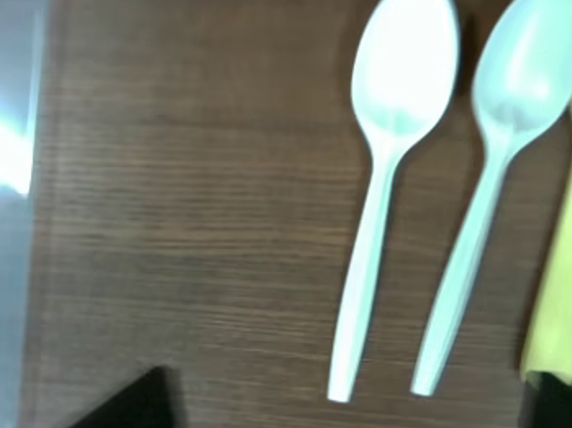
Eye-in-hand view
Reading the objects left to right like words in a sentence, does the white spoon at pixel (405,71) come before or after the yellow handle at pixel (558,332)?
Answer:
before
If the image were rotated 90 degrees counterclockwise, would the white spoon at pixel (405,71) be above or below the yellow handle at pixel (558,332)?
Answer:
below
